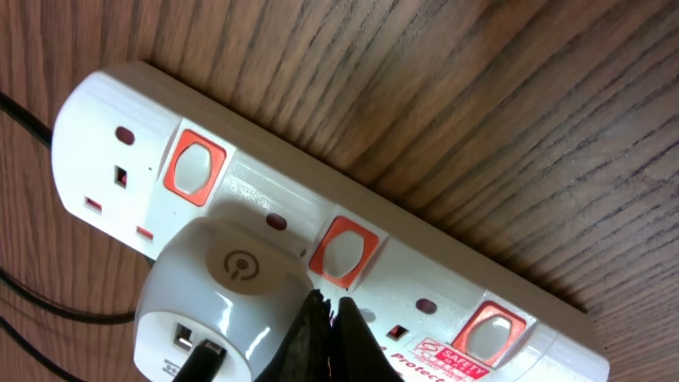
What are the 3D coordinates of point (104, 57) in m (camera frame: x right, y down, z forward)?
(-0.084, -0.047, 0.123)

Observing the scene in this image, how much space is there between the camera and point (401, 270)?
0.108 metres

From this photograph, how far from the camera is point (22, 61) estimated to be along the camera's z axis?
0.133 meters

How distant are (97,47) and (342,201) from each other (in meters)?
0.104

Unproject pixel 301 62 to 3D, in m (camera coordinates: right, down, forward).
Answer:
(-0.011, -0.039, 0.105)

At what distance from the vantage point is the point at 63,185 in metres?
0.126

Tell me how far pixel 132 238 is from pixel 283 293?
0.244 feet

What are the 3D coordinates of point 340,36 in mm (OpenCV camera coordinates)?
(1, -44, 98)

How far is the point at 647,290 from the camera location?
113 mm

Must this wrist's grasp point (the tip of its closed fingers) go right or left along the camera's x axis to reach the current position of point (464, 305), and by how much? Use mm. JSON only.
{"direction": "right", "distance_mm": 41}

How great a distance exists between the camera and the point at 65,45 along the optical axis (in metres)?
0.124

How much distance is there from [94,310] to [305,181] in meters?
0.213

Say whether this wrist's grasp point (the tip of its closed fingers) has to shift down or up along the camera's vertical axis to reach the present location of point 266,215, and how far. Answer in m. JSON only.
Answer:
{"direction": "up", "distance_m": 0.026}

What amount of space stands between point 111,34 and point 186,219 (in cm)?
6.8

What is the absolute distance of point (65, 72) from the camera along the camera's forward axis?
0.131 meters

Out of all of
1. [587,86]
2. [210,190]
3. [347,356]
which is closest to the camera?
[347,356]

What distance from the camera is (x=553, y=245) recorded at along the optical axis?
114 mm

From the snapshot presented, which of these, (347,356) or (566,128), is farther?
(566,128)

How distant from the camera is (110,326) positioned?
0.772ft

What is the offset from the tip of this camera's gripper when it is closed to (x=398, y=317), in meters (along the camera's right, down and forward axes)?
(0.021, 0.008, 0.020)

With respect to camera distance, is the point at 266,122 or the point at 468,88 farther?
the point at 266,122

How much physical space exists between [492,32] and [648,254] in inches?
3.37

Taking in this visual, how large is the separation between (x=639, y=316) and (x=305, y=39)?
0.480 feet

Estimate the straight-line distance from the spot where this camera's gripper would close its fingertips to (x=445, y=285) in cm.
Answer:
3.7

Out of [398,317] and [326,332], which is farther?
[398,317]

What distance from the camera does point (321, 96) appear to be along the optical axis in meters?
0.109

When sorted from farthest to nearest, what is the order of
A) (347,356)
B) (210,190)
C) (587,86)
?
1. (210,190)
2. (587,86)
3. (347,356)
